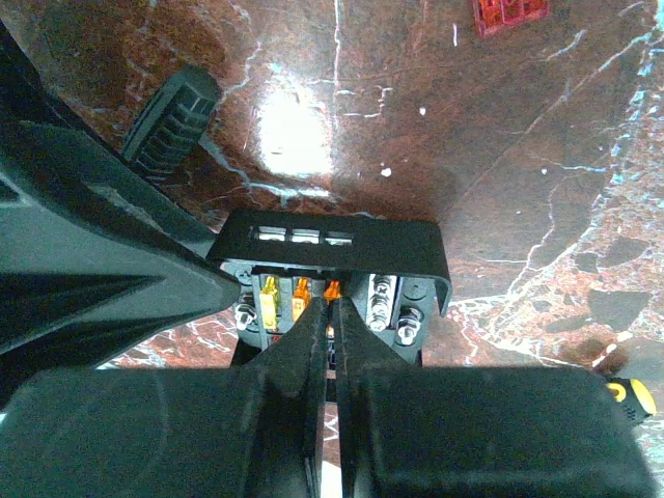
Input: In this picture, how far from the camera is pixel (x=528, y=217)? Roughly is fine.
Output: 15 cm
Input: Pixel (x=250, y=222) to pixel (x=259, y=135), how far? Roughly is fine.
Output: 3 cm
Input: Need depth of pixel (x=335, y=219) from the camera. Roughly is fine.
Output: 16 cm
